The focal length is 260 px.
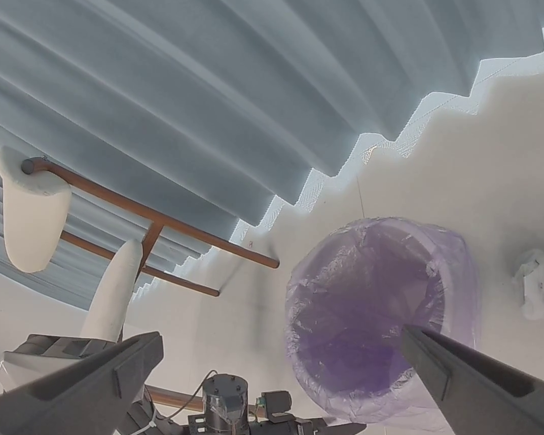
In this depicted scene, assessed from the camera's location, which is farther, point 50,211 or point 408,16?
point 50,211

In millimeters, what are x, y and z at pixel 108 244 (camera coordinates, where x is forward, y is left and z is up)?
(1206, 825, -138)

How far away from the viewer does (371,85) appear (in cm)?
53.2

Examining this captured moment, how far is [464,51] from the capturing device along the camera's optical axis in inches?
17.43

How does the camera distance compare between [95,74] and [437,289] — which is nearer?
[437,289]

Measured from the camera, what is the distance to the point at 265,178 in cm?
79.0

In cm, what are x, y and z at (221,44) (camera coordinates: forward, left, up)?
(49.7, 11.1, 37.0)

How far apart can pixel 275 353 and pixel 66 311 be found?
11.427 ft

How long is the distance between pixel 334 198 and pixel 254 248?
36.8 centimetres

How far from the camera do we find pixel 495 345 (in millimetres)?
309

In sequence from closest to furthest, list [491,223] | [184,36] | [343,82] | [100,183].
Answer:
[491,223]
[184,36]
[343,82]
[100,183]

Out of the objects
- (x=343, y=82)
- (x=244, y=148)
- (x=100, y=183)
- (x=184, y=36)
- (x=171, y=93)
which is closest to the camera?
(x=184, y=36)

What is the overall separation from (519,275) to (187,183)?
0.86 m

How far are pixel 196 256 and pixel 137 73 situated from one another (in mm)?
917

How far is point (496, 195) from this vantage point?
15.88 inches

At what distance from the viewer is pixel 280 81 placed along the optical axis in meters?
0.58

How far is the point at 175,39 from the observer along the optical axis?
457mm

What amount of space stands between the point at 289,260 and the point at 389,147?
0.45 metres

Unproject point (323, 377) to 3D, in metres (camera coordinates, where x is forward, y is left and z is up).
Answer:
(0.280, -0.059, -0.190)

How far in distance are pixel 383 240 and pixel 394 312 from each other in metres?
0.13

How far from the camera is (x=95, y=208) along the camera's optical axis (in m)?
0.95

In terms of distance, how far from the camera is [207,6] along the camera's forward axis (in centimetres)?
45.4
